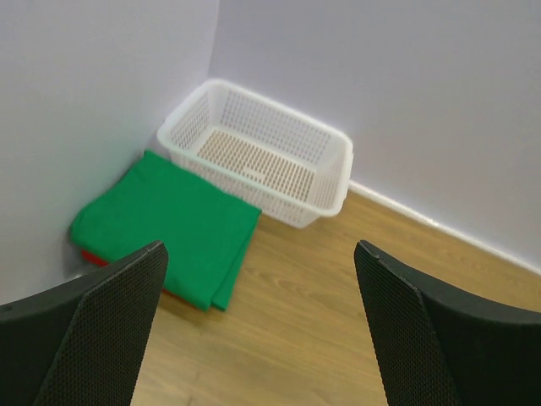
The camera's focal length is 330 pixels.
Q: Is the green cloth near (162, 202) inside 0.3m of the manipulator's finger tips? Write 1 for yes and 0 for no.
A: 0
